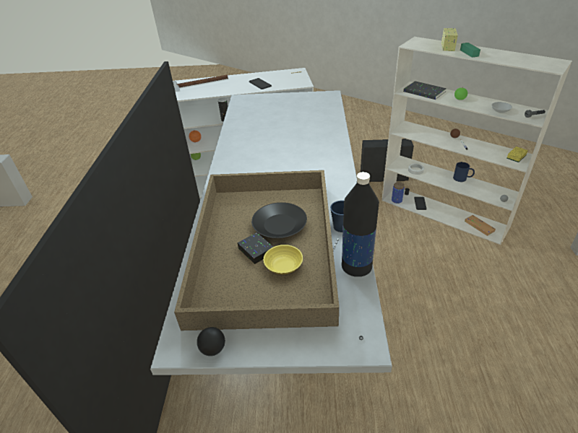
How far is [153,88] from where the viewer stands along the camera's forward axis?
1.893 meters

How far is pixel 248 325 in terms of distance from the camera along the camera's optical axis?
1.062 metres

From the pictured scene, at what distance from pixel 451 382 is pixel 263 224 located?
1230mm

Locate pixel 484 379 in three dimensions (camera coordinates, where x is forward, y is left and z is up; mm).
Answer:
(1930, -890, -742)

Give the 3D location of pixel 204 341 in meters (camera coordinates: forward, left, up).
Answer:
(0.977, 0.196, -0.289)

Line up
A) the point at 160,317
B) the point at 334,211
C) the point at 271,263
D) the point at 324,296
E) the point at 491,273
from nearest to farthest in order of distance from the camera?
the point at 324,296, the point at 271,263, the point at 334,211, the point at 160,317, the point at 491,273

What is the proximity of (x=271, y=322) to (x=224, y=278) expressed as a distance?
0.222m

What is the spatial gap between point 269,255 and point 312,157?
23.10 inches

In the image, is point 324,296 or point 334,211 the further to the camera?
point 334,211

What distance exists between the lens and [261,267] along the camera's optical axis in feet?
4.035

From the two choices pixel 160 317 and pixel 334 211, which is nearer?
pixel 334 211

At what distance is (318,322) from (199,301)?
13.06 inches

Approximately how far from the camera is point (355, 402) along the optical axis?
187.7 cm

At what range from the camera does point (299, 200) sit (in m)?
1.469

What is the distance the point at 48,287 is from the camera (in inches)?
43.11

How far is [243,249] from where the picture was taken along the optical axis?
125.9 cm

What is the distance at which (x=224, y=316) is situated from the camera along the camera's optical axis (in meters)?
1.038

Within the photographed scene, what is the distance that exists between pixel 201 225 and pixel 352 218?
1.577 feet

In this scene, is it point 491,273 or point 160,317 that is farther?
point 491,273

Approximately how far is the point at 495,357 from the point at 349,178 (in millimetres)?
1198

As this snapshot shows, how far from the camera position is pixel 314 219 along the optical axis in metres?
1.384

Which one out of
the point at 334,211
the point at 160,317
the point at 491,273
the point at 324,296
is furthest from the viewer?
the point at 491,273

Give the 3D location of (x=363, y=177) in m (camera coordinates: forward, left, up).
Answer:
(1.019, -0.178, 0.095)
